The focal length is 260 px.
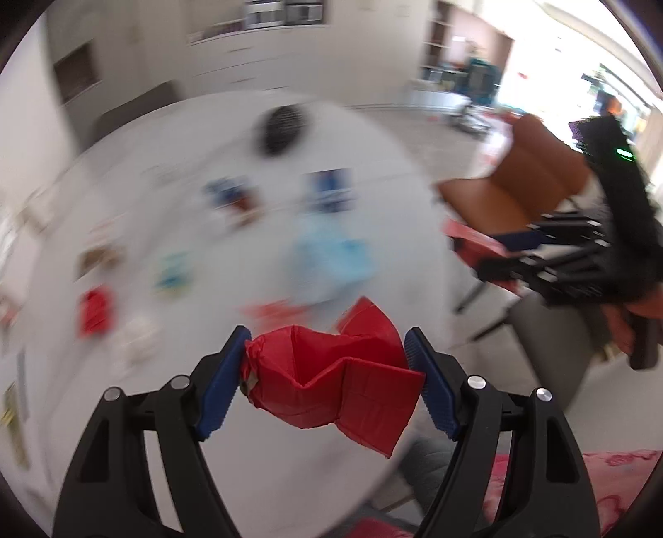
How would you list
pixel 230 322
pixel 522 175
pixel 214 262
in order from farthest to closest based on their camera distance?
pixel 522 175
pixel 214 262
pixel 230 322

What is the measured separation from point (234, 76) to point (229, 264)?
6.966ft

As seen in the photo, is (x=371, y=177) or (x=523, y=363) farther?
(x=523, y=363)

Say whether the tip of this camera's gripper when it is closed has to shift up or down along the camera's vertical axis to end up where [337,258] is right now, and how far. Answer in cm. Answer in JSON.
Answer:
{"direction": "up", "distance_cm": 4.6}

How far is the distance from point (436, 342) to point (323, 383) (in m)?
0.21

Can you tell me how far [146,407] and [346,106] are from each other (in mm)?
2770

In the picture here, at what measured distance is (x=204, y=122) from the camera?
0.55 meters

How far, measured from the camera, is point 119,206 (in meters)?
0.37

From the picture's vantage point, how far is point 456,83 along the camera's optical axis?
7.027 feet

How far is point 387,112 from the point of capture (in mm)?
2323

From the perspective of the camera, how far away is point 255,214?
0.35 meters

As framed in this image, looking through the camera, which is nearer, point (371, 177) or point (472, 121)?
point (371, 177)

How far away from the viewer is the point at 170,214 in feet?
1.15

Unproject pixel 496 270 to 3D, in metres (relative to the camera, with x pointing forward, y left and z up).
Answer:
(0.159, -0.126, -0.001)

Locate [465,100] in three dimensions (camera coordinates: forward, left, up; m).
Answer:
(2.131, -1.595, 1.941)

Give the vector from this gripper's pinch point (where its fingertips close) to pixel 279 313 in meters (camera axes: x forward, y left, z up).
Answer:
(0.130, 0.050, -0.011)

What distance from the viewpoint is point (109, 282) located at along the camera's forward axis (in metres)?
0.28

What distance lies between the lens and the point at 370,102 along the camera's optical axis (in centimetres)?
226.4

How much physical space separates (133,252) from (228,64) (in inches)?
80.60

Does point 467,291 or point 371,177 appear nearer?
point 371,177

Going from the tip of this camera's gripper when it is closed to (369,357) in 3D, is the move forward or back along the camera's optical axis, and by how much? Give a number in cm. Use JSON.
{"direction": "back", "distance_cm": 2.9}

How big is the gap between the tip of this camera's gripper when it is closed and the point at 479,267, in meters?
0.13

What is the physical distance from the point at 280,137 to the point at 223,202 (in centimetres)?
16.9

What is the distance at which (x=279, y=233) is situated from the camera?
1.098ft

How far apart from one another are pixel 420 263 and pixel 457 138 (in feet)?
8.58

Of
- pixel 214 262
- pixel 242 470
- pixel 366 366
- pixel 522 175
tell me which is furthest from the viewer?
pixel 522 175

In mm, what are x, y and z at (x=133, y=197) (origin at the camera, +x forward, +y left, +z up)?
(380, 379, 140)
